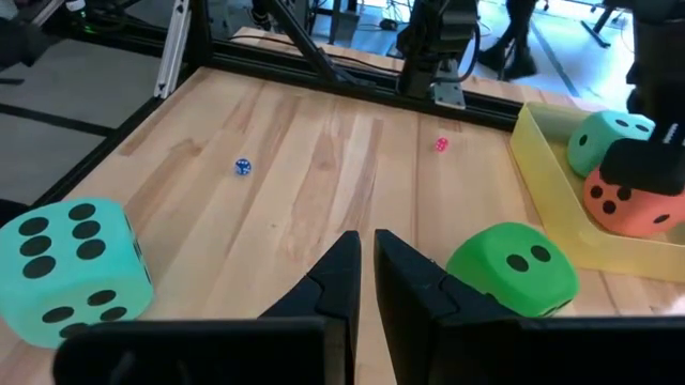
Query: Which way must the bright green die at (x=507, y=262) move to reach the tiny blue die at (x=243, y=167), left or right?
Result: Left
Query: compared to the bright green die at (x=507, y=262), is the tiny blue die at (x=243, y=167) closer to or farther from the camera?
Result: Farther
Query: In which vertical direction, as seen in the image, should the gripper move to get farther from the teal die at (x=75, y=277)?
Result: Up
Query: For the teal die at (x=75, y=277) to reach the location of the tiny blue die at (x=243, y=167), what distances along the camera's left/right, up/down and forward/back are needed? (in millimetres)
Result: 56 millimeters right, 84 millimeters up, 193 millimeters forward
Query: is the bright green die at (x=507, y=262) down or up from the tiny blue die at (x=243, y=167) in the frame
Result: Down
